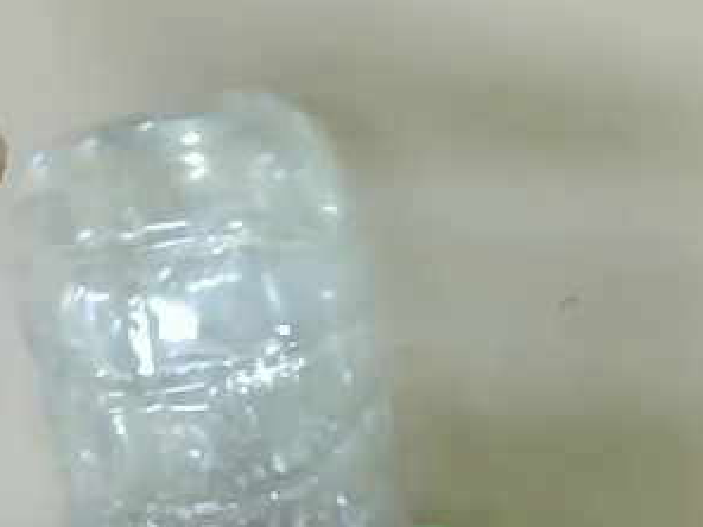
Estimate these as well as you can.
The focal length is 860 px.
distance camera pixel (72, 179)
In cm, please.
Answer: About 12.1 cm.
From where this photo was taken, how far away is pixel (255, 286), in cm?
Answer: About 11.5 cm.
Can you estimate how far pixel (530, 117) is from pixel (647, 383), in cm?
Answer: About 5.2 cm.
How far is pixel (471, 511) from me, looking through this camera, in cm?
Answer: About 15.4 cm.
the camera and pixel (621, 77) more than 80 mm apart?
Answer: Yes.
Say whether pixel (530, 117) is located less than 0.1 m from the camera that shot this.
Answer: No.
